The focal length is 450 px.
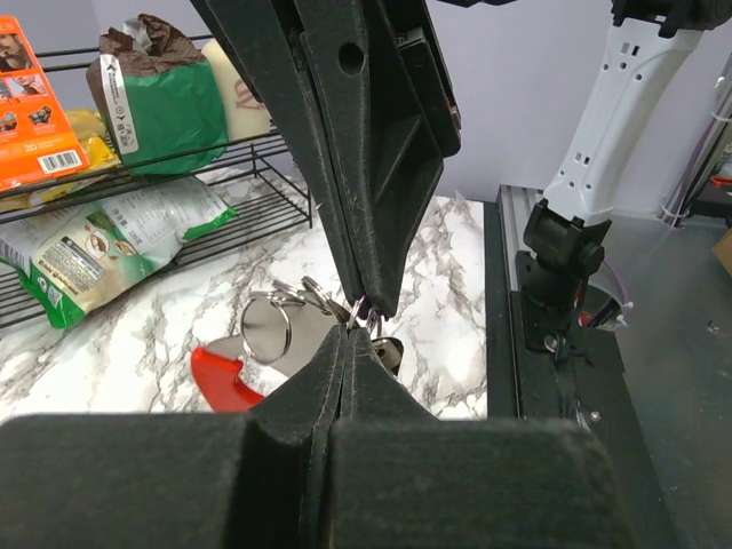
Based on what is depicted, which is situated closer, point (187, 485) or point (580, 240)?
point (187, 485)

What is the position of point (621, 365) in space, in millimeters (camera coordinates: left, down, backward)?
(-300, 102, -529)

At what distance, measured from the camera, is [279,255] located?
65.9cm

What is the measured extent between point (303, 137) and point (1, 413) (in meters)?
0.49

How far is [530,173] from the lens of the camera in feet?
2.66

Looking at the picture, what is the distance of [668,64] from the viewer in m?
0.39

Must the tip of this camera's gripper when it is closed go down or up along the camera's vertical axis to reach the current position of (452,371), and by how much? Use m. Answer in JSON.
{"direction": "down", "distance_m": 0.086}

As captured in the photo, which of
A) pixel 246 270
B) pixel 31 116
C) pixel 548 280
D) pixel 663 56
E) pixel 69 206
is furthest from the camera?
pixel 246 270

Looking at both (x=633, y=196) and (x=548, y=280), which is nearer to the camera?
(x=548, y=280)

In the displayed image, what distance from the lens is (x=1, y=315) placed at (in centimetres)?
53.1

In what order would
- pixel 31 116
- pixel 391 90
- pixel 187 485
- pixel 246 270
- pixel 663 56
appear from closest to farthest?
pixel 187 485 < pixel 391 90 < pixel 663 56 < pixel 31 116 < pixel 246 270

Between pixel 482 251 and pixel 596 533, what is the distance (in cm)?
68.7

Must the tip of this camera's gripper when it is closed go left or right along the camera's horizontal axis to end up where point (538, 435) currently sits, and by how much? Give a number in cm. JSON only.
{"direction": "right", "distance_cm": 1.9}

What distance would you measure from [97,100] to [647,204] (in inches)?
33.71

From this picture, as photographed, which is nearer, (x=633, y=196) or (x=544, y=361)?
(x=544, y=361)

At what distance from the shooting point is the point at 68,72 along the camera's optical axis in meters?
0.71

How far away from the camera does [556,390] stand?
0.50 meters

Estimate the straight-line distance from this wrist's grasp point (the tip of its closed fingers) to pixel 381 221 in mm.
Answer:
40

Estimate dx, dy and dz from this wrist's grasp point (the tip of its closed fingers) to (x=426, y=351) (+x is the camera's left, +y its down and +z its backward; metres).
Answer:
(-0.074, 0.067, -0.385)

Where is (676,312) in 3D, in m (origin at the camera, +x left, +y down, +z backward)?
(-0.419, 0.045, -0.604)

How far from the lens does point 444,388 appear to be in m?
0.49

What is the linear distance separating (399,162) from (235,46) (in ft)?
0.22

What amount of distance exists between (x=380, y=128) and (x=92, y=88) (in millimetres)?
463

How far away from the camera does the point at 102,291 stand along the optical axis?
51.9 centimetres

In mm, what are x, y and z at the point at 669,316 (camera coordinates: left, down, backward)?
(-405, 49, -598)

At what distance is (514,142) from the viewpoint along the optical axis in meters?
0.78

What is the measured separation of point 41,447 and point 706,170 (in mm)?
921
